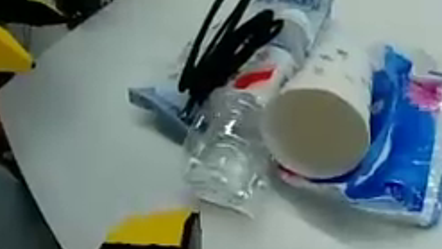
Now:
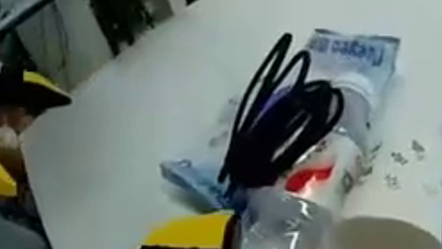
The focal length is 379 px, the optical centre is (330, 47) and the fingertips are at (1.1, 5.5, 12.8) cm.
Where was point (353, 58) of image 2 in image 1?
[295, 5]
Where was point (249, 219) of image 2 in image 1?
[203, 127]
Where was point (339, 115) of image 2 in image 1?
[278, 31]
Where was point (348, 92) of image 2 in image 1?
[288, 22]
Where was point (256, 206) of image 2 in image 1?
[209, 112]
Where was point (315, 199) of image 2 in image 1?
[257, 95]
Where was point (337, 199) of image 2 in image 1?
[275, 95]
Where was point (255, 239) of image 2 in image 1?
[207, 141]
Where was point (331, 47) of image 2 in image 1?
out of view
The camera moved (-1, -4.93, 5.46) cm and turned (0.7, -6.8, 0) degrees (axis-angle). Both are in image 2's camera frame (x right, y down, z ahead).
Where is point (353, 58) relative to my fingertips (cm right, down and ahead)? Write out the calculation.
Same point in image 1: (295, 5)
Lens distortion: small
Without the rotation = (295, 5) rotated by (-0.7, 6.8, 0) degrees = (340, 10)
Disparity in y = 10 − 58 = -48 px
Pixels from centre = 10 − 47 = -37 px
Depth = (focal length × move down − pixels from centre × move ahead) ÷ disparity = (379 × (-4.93) − (-37) × 5.46) ÷ (-48) = (-1868.47 − (-202.02)) ÷ (-48) = -1666.45 ÷ (-48) = 34.7 cm
Right of the camera = (x − centre x) × depth ÷ focal length = (353 − 330) × 34.7 ÷ 379 = 2.1 cm
Down from the camera = (y − centre y) × depth ÷ focal length = (58 − 47) × 34.7 ÷ 379 = 1.0 cm
From the fingertips = (right, down, depth) − fingertips = (2.1, 1.0, 34.7) − (1.1, 5.5, 12.8) = (1.0, -4.5, 21.9) cm
Would closing now pinch that exact spot? no
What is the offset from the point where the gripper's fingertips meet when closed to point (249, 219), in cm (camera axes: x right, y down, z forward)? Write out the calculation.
Same point in image 1: (203, 127)
Lens distortion: too large to triangulate
Estimated depth ≈ 22.6 cm
Right of the camera ≈ -5.3 cm
Down from the camera ≈ 11.3 cm
From the fingertips = (right, down, depth) − fingertips = (-5.3, 11.3, 22.6) − (1.1, 5.5, 12.8) = (-6.4, 5.8, 9.8) cm
Would closing now pinch that exact spot? no
